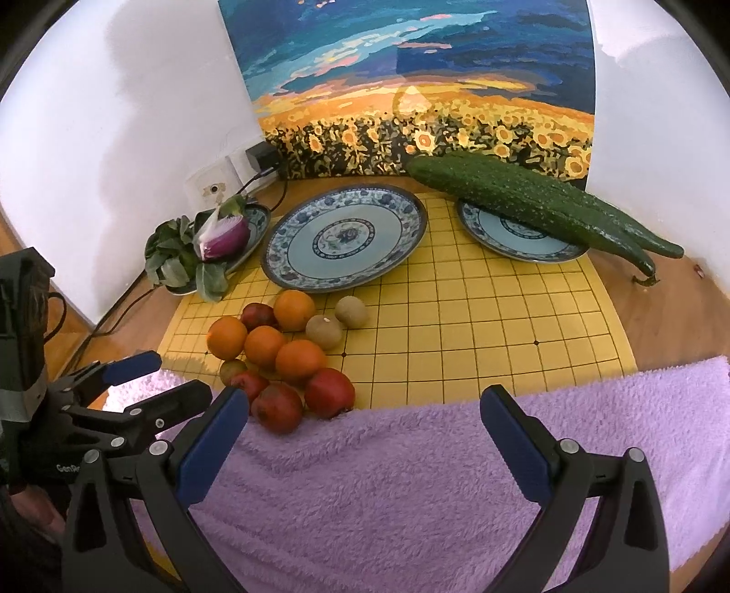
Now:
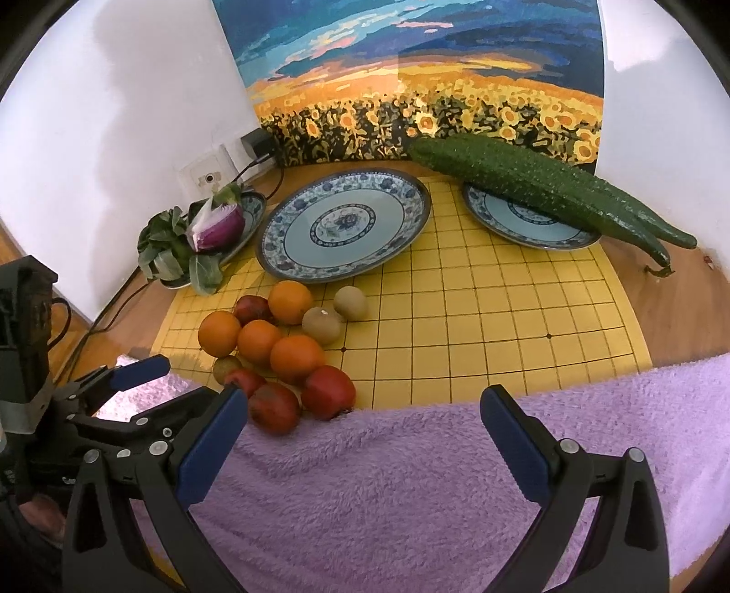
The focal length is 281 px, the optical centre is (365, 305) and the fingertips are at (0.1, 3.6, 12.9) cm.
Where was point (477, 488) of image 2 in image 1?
[468, 481]
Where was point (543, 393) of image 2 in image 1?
[530, 394]
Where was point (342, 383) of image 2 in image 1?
[343, 384]
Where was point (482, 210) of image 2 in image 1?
[476, 226]
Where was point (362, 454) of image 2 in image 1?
[360, 450]
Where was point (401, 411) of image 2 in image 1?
[398, 410]
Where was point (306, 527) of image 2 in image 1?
[307, 520]
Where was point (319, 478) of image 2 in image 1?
[320, 473]
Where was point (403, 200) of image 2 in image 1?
[401, 216]
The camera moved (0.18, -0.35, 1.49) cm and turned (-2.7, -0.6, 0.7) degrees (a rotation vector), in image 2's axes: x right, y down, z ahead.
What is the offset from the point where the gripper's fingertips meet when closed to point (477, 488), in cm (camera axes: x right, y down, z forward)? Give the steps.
In image 1: (468, 481)
Lens distortion: too large to triangulate
Estimated depth ≈ 11.4 cm
Right of the camera ≈ 5.7 cm
Down from the camera ≈ 9.4 cm
Offset = (right, down, depth) − fingertips = (5.7, 9.4, 11.4) − (0.1, 3.6, 12.9) = (5.6, 5.8, -1.5) cm
Is that point where the fingertips would close? no
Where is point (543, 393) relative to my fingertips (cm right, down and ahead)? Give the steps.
In image 1: (530, 394)
Lens distortion: large, but it mostly cancels out here
With the camera's turn undone = (530, 394) rotated by (2.7, 0.6, -0.7) degrees = (533, 378)
Shift in y = 378 − 393 = -15 px
Pixels from centre = 378 − 305 = 73 px
Depth = (focal length × move down − pixels from centre × move ahead) ÷ shift = (281 × (-0.35) − 73 × 1.49) ÷ (-15) = (-98.35 − 108.77) ÷ (-15) = -207.12 ÷ (-15) = 13.8 cm
Right of the camera ≈ 10.7 cm
Down from the camera ≈ 5.3 cm
Offset = (right, down, depth) − fingertips = (10.7, 5.3, 13.8) − (0.1, 3.6, 12.9) = (10.6, 1.7, 0.9) cm
Is that point where the fingertips would close? no
